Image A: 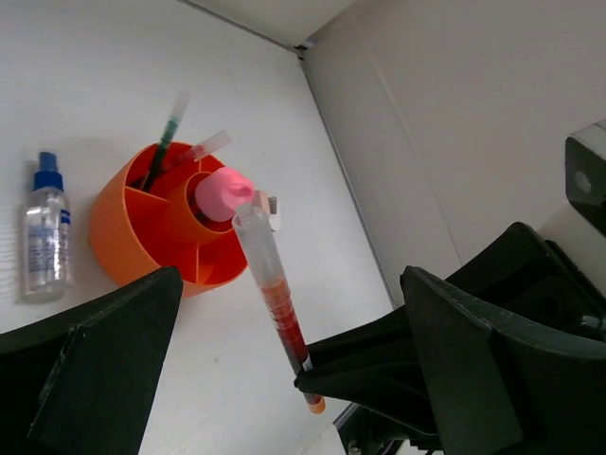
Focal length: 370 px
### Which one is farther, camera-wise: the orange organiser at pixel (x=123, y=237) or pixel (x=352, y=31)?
pixel (x=352, y=31)

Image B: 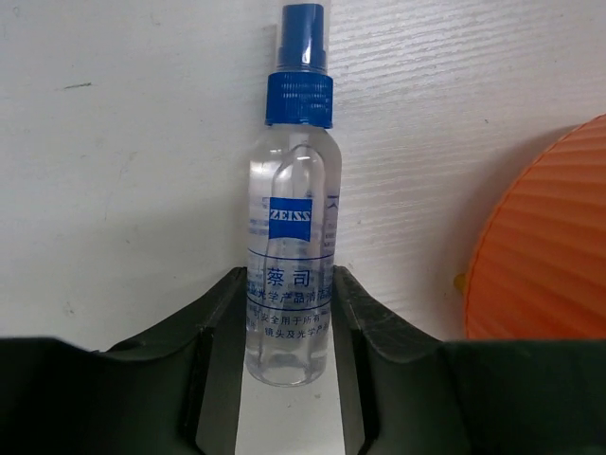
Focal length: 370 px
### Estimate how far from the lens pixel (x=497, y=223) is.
about 123 mm

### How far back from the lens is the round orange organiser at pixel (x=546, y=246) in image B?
about 98 mm

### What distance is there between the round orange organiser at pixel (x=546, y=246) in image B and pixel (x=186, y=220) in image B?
about 120 mm

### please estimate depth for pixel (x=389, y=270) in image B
about 154 mm

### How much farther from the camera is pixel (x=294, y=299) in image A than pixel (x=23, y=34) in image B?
436 mm

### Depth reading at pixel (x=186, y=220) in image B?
about 144 mm

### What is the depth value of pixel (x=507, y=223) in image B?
about 118 mm

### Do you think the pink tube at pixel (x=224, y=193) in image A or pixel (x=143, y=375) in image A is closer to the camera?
pixel (x=143, y=375) in image A

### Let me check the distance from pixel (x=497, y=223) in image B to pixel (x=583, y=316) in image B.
about 48 mm

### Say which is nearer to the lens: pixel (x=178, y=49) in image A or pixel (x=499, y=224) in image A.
pixel (x=178, y=49) in image A

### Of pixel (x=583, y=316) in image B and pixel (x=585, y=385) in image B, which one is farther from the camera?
pixel (x=583, y=316) in image B

